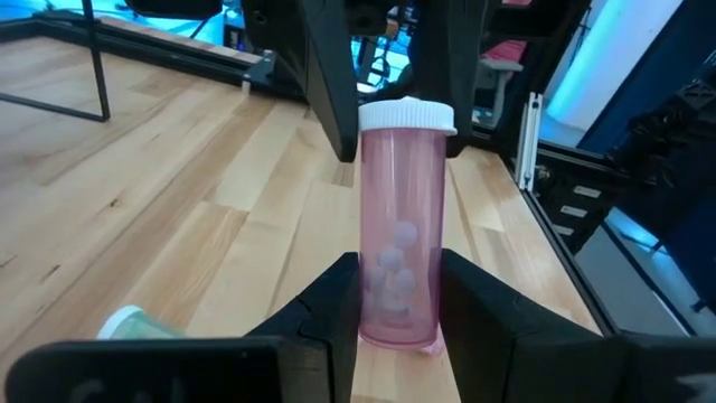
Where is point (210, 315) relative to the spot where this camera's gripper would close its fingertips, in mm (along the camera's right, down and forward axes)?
(-107, 51, 122)

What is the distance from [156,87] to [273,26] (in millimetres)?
439

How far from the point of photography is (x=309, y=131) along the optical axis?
1.607 feet

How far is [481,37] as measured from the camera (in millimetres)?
107

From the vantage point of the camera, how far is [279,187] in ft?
1.200

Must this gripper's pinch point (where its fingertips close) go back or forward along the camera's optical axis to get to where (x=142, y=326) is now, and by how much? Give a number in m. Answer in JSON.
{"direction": "forward", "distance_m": 0.083}

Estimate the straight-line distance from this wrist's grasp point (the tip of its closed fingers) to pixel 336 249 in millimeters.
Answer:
206

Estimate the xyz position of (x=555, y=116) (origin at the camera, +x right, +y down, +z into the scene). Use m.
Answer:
(2.038, -0.926, 3.789)

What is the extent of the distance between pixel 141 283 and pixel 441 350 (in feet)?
0.678

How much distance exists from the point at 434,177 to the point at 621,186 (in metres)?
0.664

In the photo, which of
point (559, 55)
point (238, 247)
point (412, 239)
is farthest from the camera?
point (559, 55)

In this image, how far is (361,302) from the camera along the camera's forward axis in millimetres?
94

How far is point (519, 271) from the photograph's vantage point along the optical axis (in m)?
0.349

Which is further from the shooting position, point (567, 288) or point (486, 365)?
point (567, 288)

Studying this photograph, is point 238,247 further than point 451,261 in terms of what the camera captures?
Yes

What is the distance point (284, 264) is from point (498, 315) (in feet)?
0.767

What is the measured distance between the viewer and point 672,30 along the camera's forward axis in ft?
7.722

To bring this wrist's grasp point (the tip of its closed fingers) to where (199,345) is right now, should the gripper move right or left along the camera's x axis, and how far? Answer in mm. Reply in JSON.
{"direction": "left", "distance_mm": 26}

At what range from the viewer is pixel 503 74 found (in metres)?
1.861

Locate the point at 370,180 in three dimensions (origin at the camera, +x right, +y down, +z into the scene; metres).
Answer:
(0.002, -0.006, 0.094)

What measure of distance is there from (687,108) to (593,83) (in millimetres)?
3441

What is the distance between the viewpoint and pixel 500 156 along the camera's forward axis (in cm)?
59.1

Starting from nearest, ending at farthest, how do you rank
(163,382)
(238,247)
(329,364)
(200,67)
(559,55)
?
(163,382) < (329,364) < (238,247) < (559,55) < (200,67)

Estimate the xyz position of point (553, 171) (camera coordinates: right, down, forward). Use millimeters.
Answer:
(319, -55, 602)

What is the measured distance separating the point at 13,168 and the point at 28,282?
13.7 centimetres

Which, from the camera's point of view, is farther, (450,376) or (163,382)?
(450,376)

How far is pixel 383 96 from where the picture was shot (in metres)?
0.558
